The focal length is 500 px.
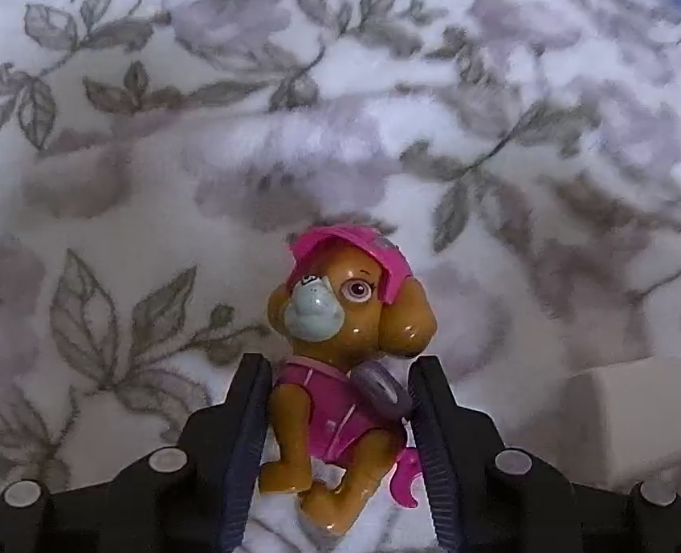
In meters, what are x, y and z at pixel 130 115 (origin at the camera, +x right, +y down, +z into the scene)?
(-0.089, -0.066, 0.186)

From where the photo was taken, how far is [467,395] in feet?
0.529

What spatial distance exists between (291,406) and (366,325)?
0.024m

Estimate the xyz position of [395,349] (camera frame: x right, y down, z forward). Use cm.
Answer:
(1.2, 1.6, 10.9)

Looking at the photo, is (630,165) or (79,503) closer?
(79,503)

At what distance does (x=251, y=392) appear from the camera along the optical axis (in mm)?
96

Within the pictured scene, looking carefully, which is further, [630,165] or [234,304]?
[630,165]

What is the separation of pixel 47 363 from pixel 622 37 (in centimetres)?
33.3

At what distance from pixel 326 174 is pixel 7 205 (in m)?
0.127

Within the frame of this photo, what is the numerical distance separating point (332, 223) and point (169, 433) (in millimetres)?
93

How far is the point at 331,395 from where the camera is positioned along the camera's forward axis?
0.335 feet

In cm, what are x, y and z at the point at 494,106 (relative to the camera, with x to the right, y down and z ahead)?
(6.3, -6.9, 18.6)

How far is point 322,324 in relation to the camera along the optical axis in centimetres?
10.2

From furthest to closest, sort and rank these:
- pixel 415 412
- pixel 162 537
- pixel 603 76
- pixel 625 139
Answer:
pixel 603 76 → pixel 625 139 → pixel 415 412 → pixel 162 537

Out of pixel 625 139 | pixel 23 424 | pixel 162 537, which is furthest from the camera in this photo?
pixel 625 139

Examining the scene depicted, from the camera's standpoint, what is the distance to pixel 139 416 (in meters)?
0.149

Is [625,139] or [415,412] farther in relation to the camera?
[625,139]

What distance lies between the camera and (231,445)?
79mm

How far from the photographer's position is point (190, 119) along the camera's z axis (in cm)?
18.8

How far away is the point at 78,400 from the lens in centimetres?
14.7

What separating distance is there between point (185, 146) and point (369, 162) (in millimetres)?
70

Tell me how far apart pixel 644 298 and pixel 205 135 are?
0.612 feet

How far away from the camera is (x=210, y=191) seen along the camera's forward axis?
17.7 cm
